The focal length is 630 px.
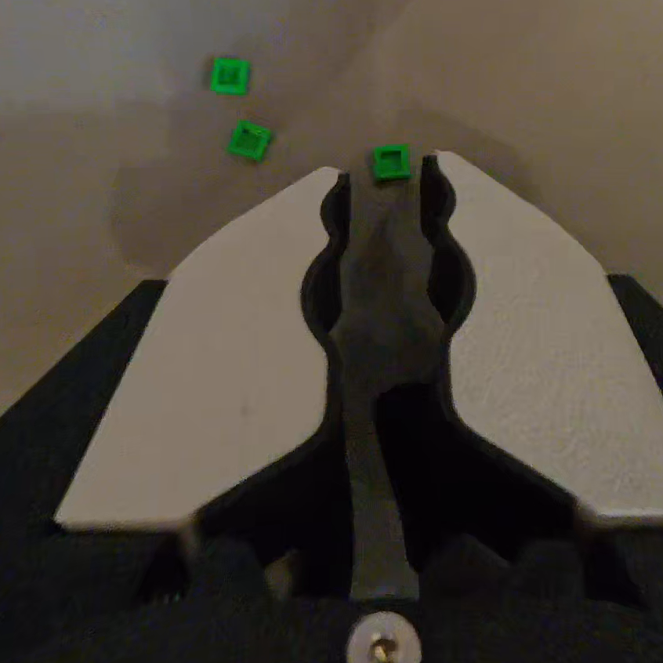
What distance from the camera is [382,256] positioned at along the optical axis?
0.480 feet

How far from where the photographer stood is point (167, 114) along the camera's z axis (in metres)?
0.149

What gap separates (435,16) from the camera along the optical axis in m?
0.141

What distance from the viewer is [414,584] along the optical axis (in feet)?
0.491

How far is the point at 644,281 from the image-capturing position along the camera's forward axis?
0.463ft

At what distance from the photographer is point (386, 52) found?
143 mm

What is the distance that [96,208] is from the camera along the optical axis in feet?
0.497

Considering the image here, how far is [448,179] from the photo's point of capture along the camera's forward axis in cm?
11.2

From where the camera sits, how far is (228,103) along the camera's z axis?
147 mm

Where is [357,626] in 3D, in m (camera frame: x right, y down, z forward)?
(0.003, 0.023, 0.057)
